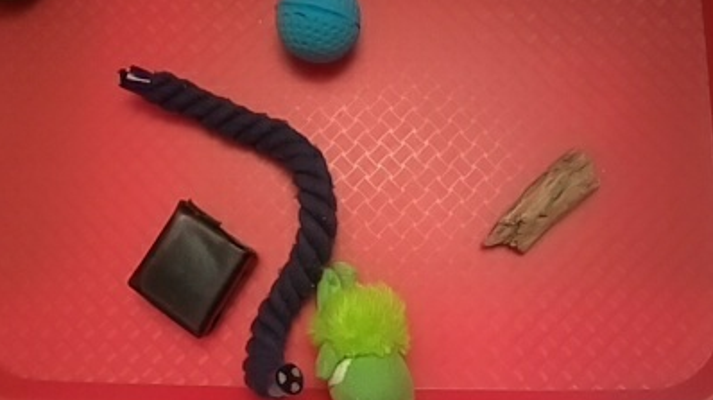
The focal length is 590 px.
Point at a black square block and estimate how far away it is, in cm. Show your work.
Pixel: (194, 266)
Endpoints: (165, 312), (221, 227)
Size in pixels = sqrt((221 - 165)^2 + (312 - 227)^2) = 102 px
Physical size ≈ 4.7 cm
Depth = focal length * physical size / size in pixels = 590 * 4.7 / 102 = 27.2 cm
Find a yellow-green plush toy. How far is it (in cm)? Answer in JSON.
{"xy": [362, 345], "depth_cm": 25.3}
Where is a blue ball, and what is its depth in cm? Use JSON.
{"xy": [317, 18], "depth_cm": 27.5}
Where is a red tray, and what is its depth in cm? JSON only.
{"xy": [694, 81], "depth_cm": 29.4}
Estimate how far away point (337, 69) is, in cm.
29.7
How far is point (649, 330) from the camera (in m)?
0.28
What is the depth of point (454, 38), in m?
0.30
